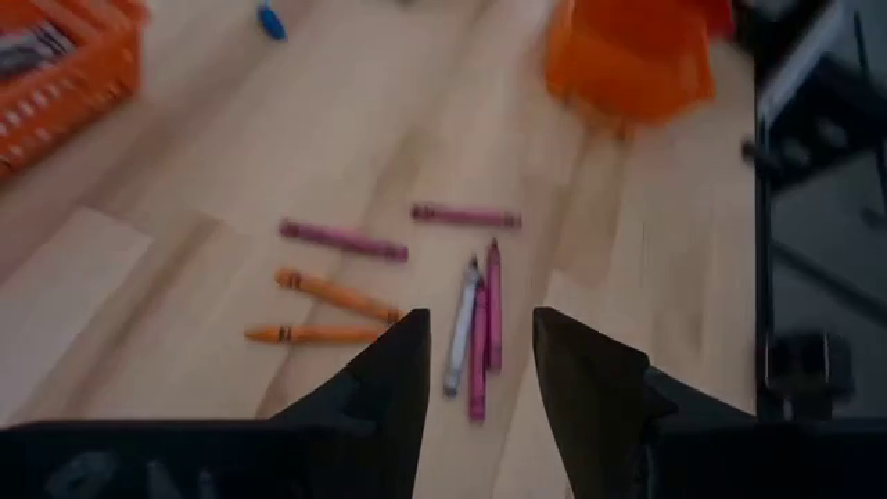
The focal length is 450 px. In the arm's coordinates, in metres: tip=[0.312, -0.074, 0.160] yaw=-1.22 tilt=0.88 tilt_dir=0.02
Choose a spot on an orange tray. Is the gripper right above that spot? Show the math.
Orange tray: pixel (53, 99)
Spot straight below the gripper: (356, 415)
Gap right in the image ≈ -0.172 m
Gap up in the image ≈ 0.136 m
Image right, in the arm's axes = (cos(yaw), sin(yaw)) = (cos(-1.22), sin(-1.22)) = (0.344, -0.939)
Image up, in the arm's axes = (-sin(yaw), cos(yaw)) = (0.939, 0.344)
Move = gap right × image right + gap up × image up = -0.172 × (0.344, -0.939) + 0.136 × (0.939, 0.344) = (0.069, 0.208) m
Goal = tip + move = (0.312, -0.074) + (0.069, 0.208) = (0.381, 0.134) m
Distance to move = √(0.069² + 0.208²) = 0.219 m
Lined up (within 0.02 m)? 0.219 ≥ 0.02, so no
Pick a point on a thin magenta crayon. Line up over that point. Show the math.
Thin magenta crayon: pixel (478, 334)
Spot straight below the gripper: (356, 415)
Gap right in the image ≈ 0.071 m
Gap up in the image ≈ 0.052 m
Image right, in the arm's axes = (cos(yaw), sin(yaw)) = (cos(-1.22), sin(-1.22)) = (0.344, -0.939)
Image up, in the arm's axes = (-sin(yaw), cos(yaw)) = (0.939, 0.344)
Move = gap right × image right + gap up × image up = 0.071 × (0.344, -0.939) + 0.052 × (0.939, 0.344) = (0.073, -0.049) m
Goal = tip + move = (0.312, -0.074) + (0.073, -0.049) = (0.385, -0.123) m
Distance to move = √(0.073² + (-0.049)²) = 0.088 m
Lined up before the move (within 0.02 m)? 0.088 ≥ 0.02, so no
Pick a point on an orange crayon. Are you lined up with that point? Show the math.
Orange crayon: pixel (343, 297)
Spot straight below the gripper: (356, 415)
Gap right in the image ≈ -0.016 m
Gap up in the image ≈ 0.064 m
Image right, in the arm's axes = (cos(yaw), sin(yaw)) = (cos(-1.22), sin(-1.22)) = (0.344, -0.939)
Image up, in the arm's axes = (-sin(yaw), cos(yaw)) = (0.939, 0.344)
Move = gap right × image right + gap up × image up = -0.016 × (0.344, -0.939) + 0.064 × (0.939, 0.344) = (0.055, 0.037) m
Goal = tip + move = (0.312, -0.074) + (0.055, 0.037) = (0.367, -0.037) m
Distance to move = √(0.055² + 0.037²) = 0.066 m
Lined up (within 0.02 m)? 0.066 ≥ 0.02, so no
